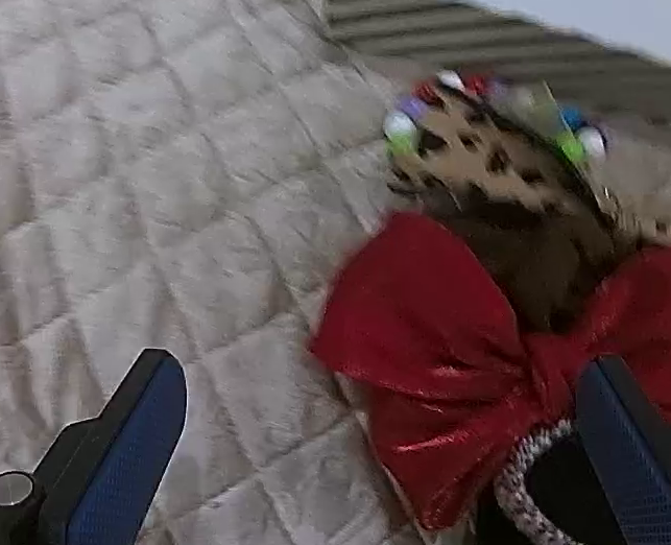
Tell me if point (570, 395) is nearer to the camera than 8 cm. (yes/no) no
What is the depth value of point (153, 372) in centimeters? 10.7
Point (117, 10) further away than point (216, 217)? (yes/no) yes
